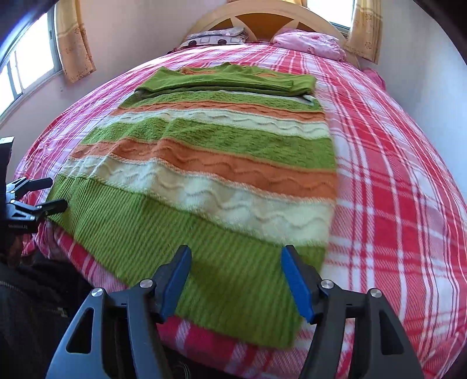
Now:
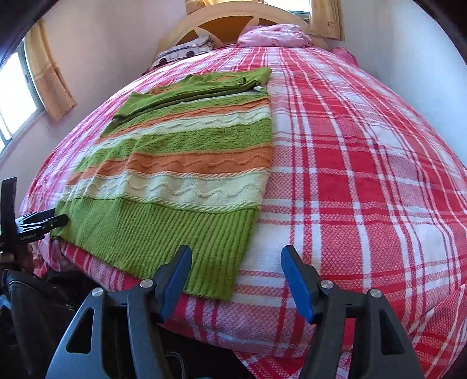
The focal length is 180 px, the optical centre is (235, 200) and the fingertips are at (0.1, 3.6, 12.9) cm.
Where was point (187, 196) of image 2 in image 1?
[240, 214]
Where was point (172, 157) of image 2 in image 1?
[218, 157]
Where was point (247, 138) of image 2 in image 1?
[310, 156]
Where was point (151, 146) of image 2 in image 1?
[190, 135]
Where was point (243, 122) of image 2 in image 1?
[302, 135]
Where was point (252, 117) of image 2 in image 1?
[311, 131]
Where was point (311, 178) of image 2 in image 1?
[368, 219]
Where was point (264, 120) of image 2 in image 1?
[326, 140]
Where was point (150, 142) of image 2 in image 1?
[188, 129]
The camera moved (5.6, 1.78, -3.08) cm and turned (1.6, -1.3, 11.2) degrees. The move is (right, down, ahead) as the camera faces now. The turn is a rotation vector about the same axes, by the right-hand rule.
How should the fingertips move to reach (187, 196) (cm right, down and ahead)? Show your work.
Match in image 1: (240, 214)
Lens distortion: small
Without the rotation = (240, 214) rotated by (-1.6, 1.3, -11.2) degrees = (247, 217)
Disparity in x = 247 − 187 = 60 px
Pixels from centre = 247 − 235 = 12 px
Depth = (focal length × move right − pixels from centre × move ahead) ÷ disparity = (180 × 5.6 − 12 × (-3.08)) ÷ 60 = (1008 − (-36.96)) ÷ 60 = 1044.96 ÷ 60 = 17.4 cm
Right of the camera = (x − centre x) × depth ÷ focal length = (187 − 235) × 17.4 ÷ 180 = -4.6 cm
Down from the camera = (y − centre y) × depth ÷ focal length = (196 − 200) × 17.4 ÷ 180 = -0.4 cm
Offset = (right, down, depth) − fingertips = (-4.6, -0.4, 17.4) − (0.1, 3.6, 12.9) = (-4.7, -4.0, 4.5) cm
Would the fingertips close on that exact spot? no
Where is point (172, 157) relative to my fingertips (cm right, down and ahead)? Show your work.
Match in image 1: (218, 157)
Lens distortion: too large to triangulate
Depth ≈ 20.3 cm
Right of the camera ≈ -7.5 cm
Down from the camera ≈ -5.2 cm
Offset = (right, down, depth) − fingertips = (-7.5, -5.2, 20.3) − (0.1, 3.6, 12.9) = (-7.6, -8.8, 7.4) cm
Would the fingertips close on that exact spot? no
